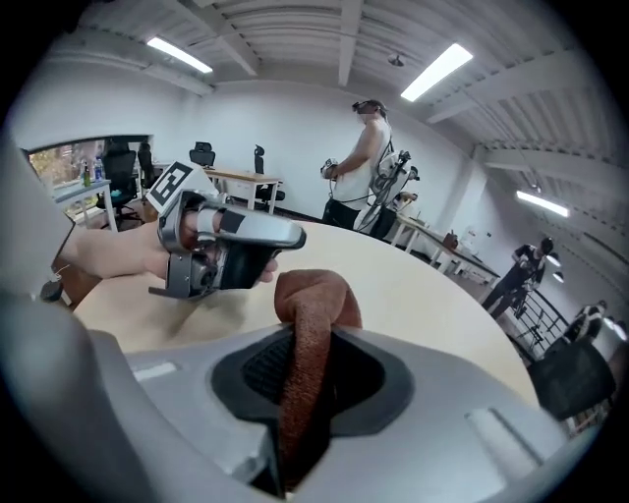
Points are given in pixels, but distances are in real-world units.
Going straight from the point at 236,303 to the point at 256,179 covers 1700 millimeters.
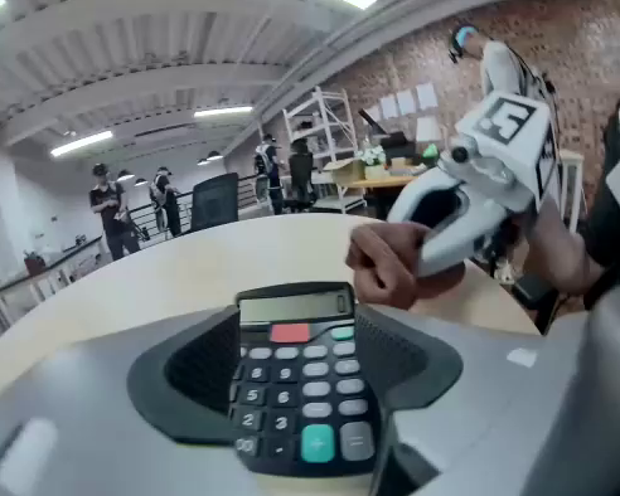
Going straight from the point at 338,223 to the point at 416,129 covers 2555 millimeters.
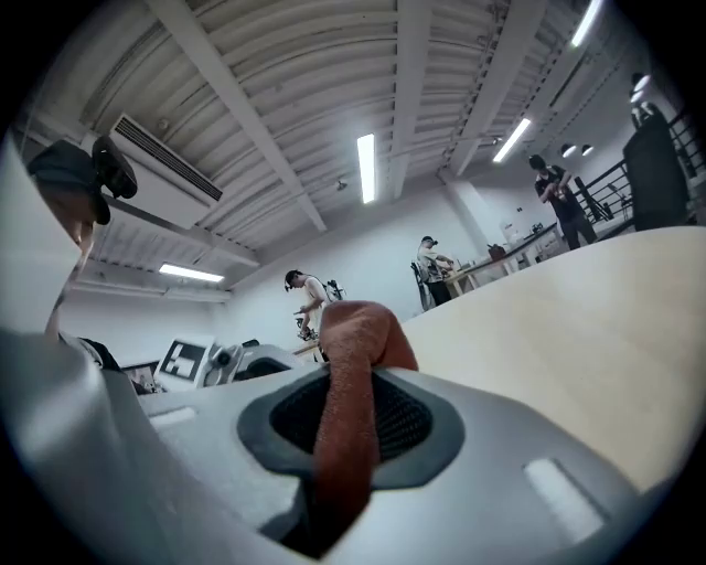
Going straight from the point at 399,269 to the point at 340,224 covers 1648 millimeters.
